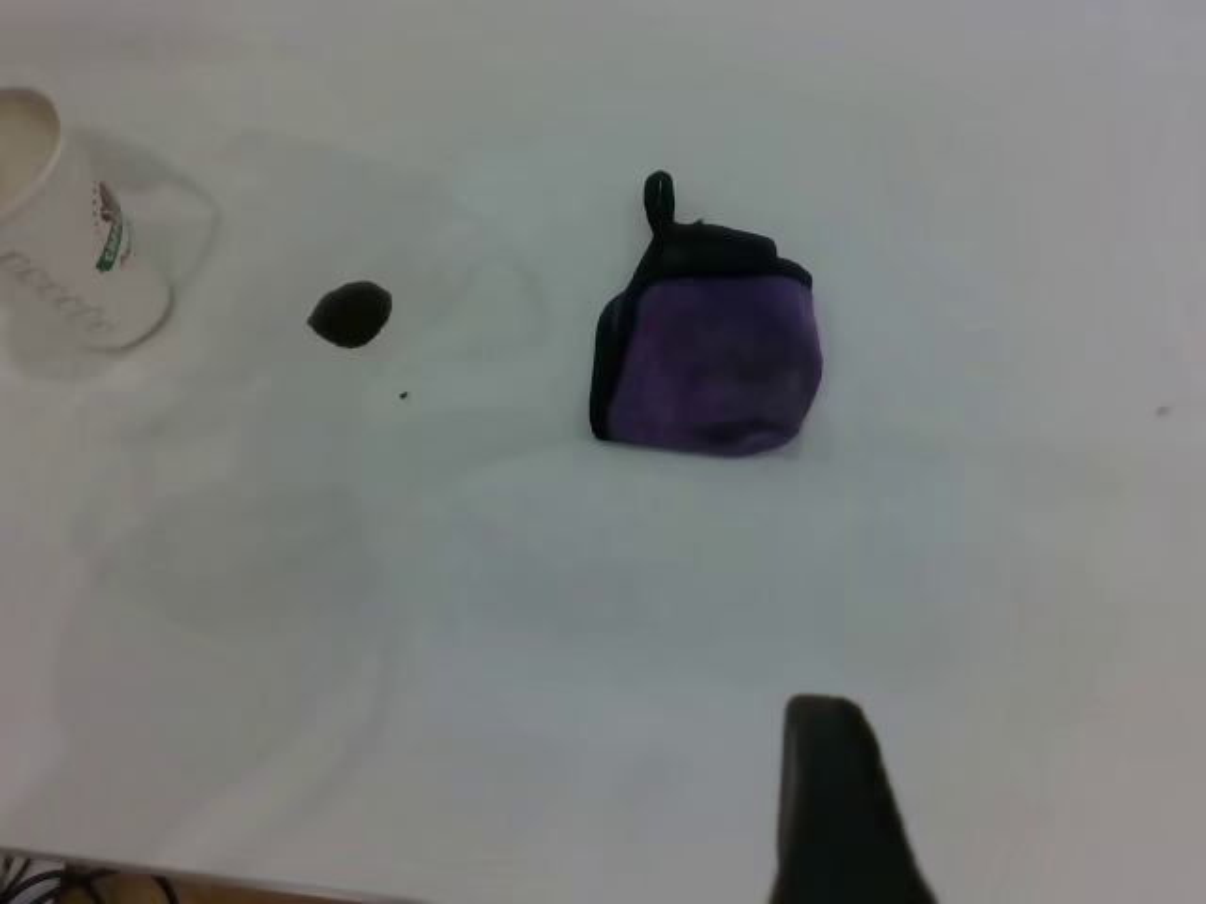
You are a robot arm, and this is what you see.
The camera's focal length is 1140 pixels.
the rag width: 114 millimeters
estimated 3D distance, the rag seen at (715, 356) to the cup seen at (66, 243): 318 millimeters
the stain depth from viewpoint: 619 millimeters
